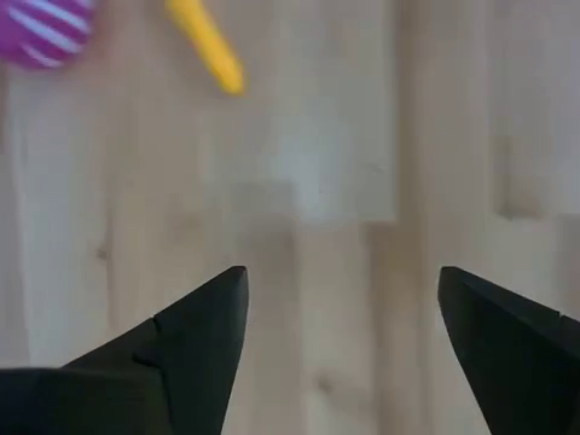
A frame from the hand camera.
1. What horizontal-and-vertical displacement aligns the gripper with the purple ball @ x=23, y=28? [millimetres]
Left: 123 mm, then up: 72 mm
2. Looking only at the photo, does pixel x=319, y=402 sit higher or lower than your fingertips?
Lower
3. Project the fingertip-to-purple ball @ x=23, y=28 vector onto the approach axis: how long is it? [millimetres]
69 mm
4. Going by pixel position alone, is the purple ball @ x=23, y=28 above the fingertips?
Yes
